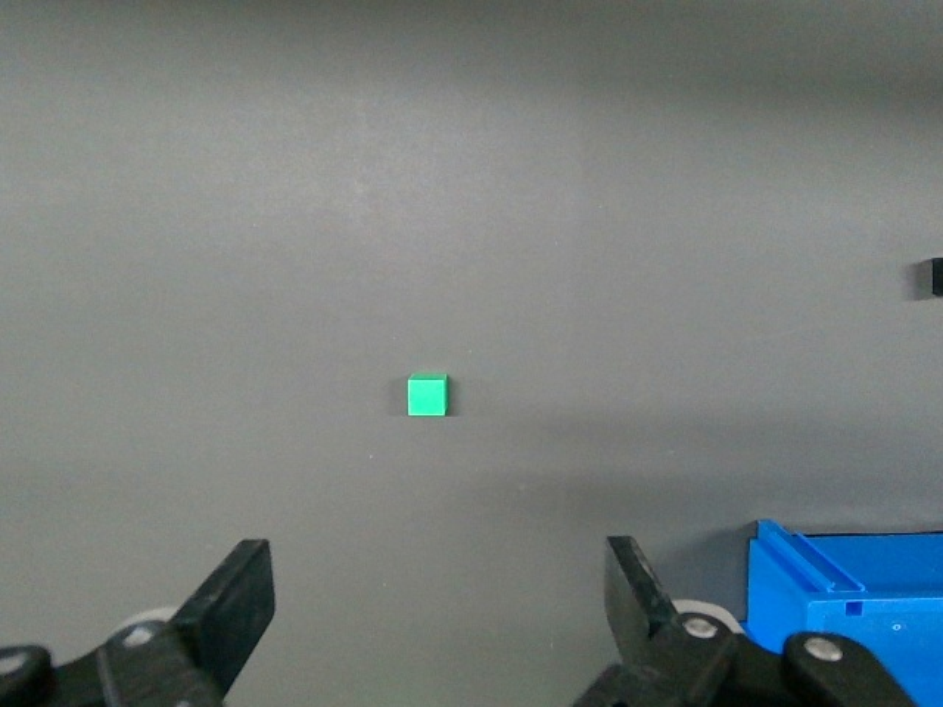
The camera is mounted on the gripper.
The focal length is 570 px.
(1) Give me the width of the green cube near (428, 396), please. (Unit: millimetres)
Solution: My estimate is 41 mm.
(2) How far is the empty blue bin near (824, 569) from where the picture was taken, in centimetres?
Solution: 49.3 cm, roughly.
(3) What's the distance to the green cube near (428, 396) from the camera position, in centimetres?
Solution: Around 55.2 cm.
